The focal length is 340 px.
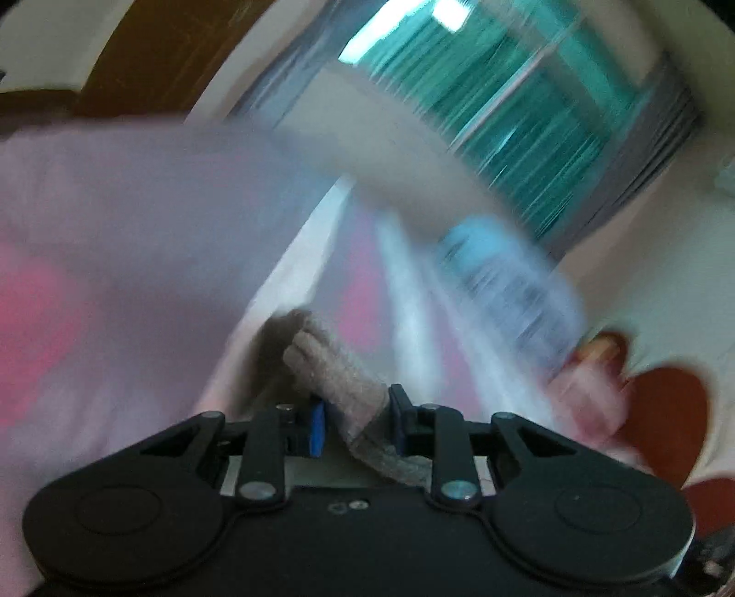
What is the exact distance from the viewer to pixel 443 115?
1481mm

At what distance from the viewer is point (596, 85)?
1.334 m

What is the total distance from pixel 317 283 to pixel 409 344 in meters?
0.142

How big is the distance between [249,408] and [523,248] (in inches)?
38.63

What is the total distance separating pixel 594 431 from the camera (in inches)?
40.45

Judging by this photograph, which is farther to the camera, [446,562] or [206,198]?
[206,198]

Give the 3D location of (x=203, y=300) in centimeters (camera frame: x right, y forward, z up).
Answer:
(-11.4, 22.8, 0.9)

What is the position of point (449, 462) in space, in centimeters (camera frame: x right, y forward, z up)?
(2.0, 7.2, -3.5)

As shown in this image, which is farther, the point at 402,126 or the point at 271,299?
the point at 402,126

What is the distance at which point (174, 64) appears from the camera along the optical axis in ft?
3.408

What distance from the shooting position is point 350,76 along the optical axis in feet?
4.177

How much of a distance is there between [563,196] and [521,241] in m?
0.411

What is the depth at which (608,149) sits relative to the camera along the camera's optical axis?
1428 millimetres

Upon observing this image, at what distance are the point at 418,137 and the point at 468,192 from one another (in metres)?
0.389

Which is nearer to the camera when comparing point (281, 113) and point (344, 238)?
point (344, 238)

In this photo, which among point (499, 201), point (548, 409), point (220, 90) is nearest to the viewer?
point (548, 409)

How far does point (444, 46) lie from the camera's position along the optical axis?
1.290 m

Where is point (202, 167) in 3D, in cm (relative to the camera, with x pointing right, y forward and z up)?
(-21.3, 39.1, 19.4)

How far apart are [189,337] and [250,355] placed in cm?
4.5

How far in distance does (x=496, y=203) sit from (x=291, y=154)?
4.034 feet

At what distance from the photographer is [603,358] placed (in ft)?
3.343

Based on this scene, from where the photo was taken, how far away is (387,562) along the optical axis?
42 mm

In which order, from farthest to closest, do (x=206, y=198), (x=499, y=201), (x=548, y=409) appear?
(x=499, y=201), (x=548, y=409), (x=206, y=198)
